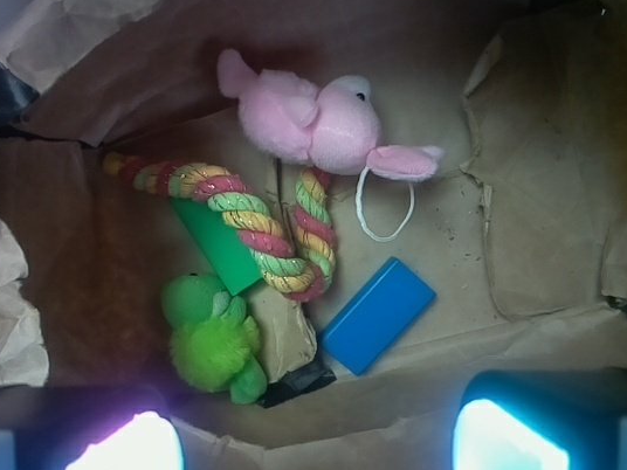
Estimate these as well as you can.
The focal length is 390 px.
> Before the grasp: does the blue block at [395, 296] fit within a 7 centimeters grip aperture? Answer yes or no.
Yes
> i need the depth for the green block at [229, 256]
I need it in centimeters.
~20.6 centimeters
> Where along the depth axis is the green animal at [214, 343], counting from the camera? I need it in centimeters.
~19.1 centimeters
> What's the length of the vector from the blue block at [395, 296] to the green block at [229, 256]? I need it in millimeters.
~92 millimeters
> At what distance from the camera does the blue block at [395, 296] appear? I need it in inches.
~8.2 inches
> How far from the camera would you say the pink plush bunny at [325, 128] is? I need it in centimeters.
~15.6 centimeters
